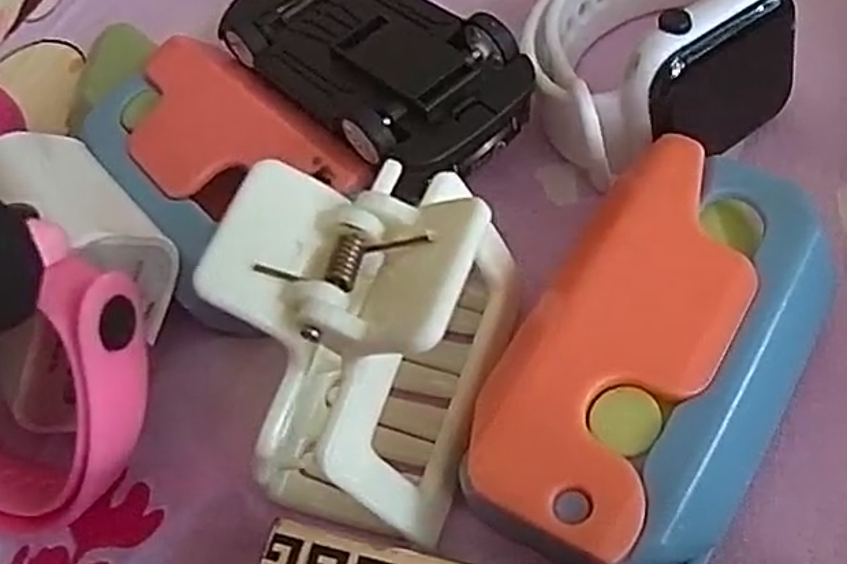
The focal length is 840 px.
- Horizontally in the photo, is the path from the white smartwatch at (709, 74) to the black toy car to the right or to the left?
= left
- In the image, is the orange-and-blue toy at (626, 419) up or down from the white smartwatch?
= down
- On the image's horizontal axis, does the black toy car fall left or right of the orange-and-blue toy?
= left
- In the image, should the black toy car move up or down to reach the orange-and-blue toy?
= down
